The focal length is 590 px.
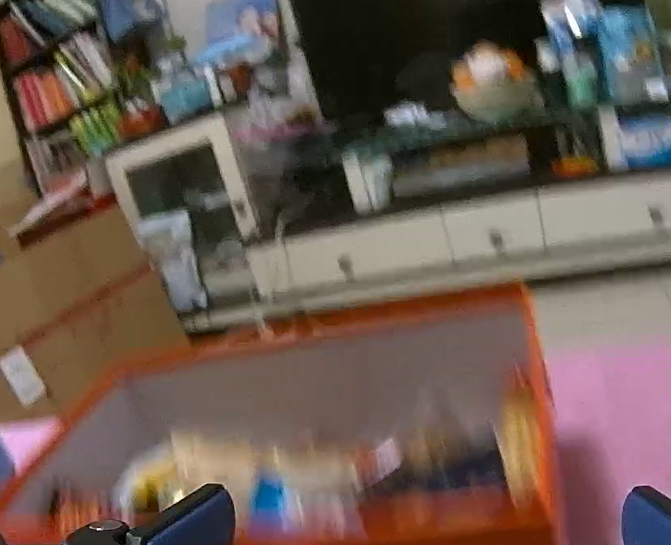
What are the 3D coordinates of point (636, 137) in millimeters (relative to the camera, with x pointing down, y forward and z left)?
(-343, 1296, -704)

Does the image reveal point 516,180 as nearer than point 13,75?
Yes

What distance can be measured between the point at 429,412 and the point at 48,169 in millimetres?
2314

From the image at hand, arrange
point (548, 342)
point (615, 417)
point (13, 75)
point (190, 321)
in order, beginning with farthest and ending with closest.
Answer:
1. point (13, 75)
2. point (190, 321)
3. point (548, 342)
4. point (615, 417)

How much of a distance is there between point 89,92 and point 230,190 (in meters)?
0.80

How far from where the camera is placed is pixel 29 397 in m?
1.36

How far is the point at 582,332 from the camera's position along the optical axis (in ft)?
4.05

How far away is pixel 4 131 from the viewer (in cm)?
220.2

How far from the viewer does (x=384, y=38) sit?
1677mm

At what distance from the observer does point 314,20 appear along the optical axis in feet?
5.66

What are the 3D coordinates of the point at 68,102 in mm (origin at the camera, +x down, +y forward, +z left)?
(-675, 2121, 1049)

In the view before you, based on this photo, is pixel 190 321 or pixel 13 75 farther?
pixel 13 75

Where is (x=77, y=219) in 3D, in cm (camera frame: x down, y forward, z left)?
(-18.2, 175.8, 80.7)

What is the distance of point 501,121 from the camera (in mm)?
1446

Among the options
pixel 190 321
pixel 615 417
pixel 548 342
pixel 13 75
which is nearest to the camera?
pixel 615 417

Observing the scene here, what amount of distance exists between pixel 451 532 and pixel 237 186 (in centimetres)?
163.6

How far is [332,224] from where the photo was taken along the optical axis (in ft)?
5.21

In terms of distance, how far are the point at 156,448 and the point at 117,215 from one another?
135.6 cm

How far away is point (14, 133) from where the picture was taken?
222.8 cm

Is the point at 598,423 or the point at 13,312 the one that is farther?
the point at 13,312

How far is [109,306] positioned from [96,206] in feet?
1.39

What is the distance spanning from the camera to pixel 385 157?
1604 millimetres

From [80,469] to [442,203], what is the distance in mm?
1241
